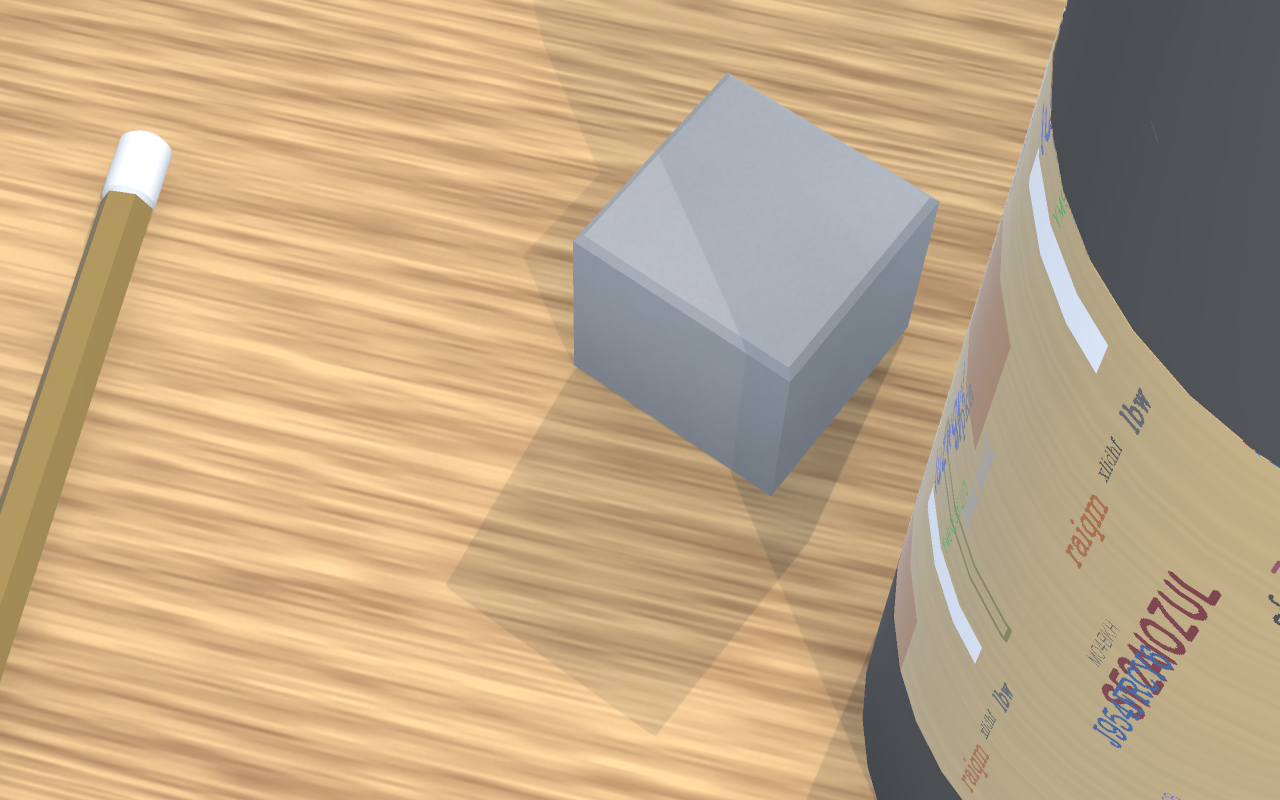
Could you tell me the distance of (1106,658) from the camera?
0.743 ft

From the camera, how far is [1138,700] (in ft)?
0.747

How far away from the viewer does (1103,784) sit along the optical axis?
248 millimetres

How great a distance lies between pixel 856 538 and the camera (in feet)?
1.142

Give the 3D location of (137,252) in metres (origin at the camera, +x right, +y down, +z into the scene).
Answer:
(-0.085, -0.025, 0.366)

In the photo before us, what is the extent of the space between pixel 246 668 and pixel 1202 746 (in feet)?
0.531

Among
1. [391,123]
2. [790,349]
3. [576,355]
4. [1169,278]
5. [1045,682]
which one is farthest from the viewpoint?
[391,123]

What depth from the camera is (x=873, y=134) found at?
1.269 feet

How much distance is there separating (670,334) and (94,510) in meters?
0.098

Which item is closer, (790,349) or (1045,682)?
(1045,682)

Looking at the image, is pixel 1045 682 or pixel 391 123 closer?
pixel 1045 682

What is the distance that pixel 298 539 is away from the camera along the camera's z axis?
1.135 feet

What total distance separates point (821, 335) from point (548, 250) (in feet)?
0.231

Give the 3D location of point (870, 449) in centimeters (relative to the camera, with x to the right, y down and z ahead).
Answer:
(3.8, 0.8, 35.6)

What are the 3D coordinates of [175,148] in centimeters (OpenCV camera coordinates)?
(-8.2, -4.4, 38.2)

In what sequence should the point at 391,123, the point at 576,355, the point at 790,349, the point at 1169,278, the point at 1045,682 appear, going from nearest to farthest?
1. the point at 1169,278
2. the point at 1045,682
3. the point at 790,349
4. the point at 576,355
5. the point at 391,123

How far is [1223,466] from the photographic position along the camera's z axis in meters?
0.186

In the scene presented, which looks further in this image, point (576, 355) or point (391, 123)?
point (391, 123)

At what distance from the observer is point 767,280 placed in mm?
324

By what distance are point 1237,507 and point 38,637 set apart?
210mm

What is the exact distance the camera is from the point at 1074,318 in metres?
0.197

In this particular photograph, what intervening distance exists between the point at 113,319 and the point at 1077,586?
19.3cm

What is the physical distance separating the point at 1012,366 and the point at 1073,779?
6.0 cm
